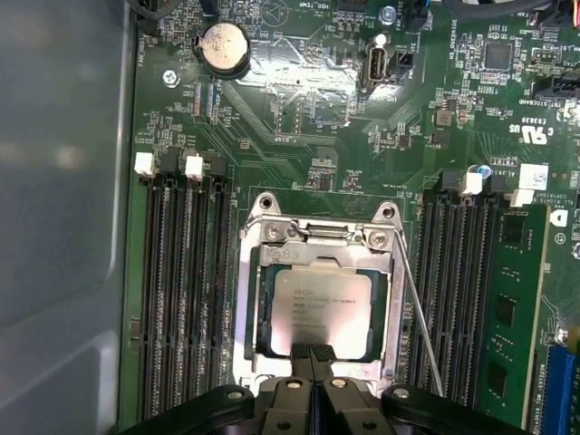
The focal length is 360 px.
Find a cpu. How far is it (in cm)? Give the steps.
Pixel: (318, 304)
Edges: (271, 309), (370, 316)
Size in pixels = sqrt((370 - 271)^2 + (316 - 309)^2) = 99 px
True size ≈ 4.4 cm
Depth = focal length * true size / size in pixels = 360 * 4.4 / 99 = 16.0 cm
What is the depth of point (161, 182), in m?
0.156
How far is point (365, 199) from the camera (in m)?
0.167
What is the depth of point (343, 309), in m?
0.161
